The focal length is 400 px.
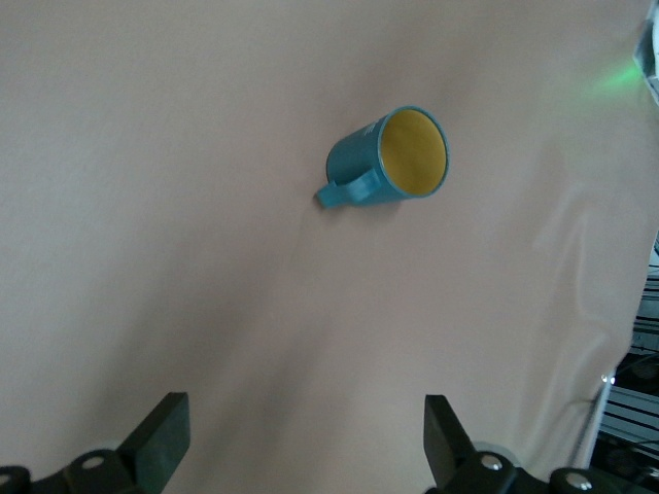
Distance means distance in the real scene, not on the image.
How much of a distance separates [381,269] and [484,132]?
0.827 ft

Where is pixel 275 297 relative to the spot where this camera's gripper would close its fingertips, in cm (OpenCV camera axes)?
(-4.3, -1.8, 21.1)

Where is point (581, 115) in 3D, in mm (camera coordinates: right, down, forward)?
(410, -224, 652)

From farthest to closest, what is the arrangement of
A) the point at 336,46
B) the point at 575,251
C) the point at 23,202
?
the point at 575,251
the point at 336,46
the point at 23,202

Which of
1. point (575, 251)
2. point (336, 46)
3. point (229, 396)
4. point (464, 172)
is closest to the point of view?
point (229, 396)

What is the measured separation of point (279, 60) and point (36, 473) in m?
0.392

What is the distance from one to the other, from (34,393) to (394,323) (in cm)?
32.6

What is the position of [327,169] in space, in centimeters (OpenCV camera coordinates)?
(-0.5, -8.2, 39.8)

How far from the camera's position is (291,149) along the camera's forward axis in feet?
1.277

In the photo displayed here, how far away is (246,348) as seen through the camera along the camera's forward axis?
36.0 centimetres

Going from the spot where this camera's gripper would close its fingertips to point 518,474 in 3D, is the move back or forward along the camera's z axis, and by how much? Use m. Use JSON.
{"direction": "back", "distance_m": 0.064}

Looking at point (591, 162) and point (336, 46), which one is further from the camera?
point (591, 162)

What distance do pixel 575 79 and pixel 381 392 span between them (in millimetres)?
594

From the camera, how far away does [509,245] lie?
546 millimetres

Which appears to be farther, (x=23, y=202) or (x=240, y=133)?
(x=240, y=133)

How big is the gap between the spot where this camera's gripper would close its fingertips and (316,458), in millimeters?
268

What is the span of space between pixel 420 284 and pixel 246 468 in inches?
10.33

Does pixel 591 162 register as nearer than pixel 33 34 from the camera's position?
No

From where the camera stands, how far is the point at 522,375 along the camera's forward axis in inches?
21.72

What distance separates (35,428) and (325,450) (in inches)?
9.67

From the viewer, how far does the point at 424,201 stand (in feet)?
1.550

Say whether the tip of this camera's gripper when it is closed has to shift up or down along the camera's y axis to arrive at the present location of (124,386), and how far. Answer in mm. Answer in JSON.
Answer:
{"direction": "down", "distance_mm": 44}

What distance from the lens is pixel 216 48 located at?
1.166 ft

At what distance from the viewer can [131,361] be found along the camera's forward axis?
314 millimetres

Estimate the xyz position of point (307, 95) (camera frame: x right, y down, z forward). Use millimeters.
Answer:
(-25, -157, 399)

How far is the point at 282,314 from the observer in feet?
1.243

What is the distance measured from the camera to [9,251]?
27.8cm
